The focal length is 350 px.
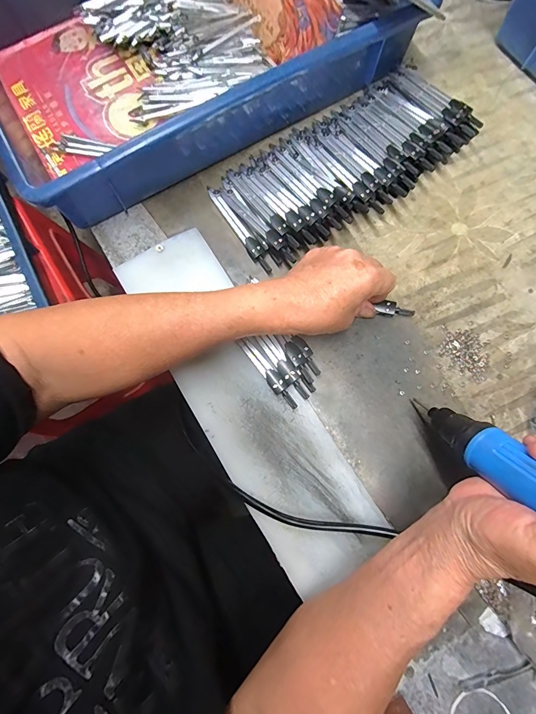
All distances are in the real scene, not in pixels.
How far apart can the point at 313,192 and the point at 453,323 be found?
186 millimetres

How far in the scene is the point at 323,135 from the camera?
14.44 inches

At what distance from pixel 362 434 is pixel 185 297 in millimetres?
195

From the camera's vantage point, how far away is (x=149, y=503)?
0.403 m

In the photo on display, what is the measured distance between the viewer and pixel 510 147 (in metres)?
0.373

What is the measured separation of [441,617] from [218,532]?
255mm

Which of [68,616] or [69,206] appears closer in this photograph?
[68,616]

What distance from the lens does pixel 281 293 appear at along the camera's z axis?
0.269 meters

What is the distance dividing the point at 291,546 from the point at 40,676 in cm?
18.0

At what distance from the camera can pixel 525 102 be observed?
380 mm

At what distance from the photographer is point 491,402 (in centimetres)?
32.3

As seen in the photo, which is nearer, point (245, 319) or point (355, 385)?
point (245, 319)

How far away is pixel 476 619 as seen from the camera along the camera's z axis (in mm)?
282

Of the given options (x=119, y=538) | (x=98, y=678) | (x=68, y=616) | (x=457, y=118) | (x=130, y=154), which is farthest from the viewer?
(x=457, y=118)

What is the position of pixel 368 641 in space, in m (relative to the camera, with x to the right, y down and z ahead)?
(0.063, 0.180, 0.222)

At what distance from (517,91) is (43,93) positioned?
52.2cm

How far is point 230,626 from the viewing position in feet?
1.078

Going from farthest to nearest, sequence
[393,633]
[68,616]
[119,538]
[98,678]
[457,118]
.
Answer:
[457,118], [119,538], [393,633], [68,616], [98,678]

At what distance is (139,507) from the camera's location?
1.215 ft

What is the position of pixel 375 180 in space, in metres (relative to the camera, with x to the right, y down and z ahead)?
(0.103, -0.170, 0.337)

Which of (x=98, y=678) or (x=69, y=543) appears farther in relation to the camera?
(x=69, y=543)

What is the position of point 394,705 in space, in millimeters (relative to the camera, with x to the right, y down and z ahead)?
(98, 270, 272)

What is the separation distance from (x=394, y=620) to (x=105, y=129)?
1.689 ft
